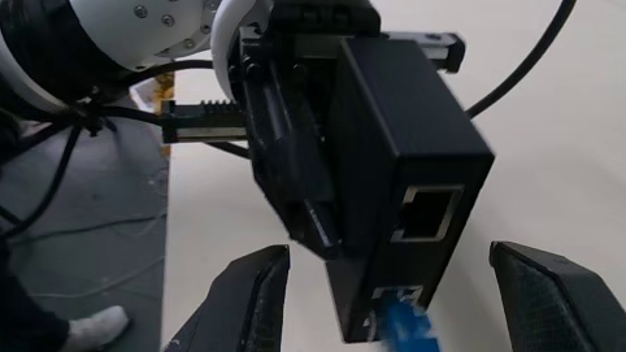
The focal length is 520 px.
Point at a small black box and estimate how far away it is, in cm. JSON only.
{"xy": [411, 156], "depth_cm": 8.8}
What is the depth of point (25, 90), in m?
0.226
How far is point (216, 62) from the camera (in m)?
0.191
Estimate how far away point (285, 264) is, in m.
0.104
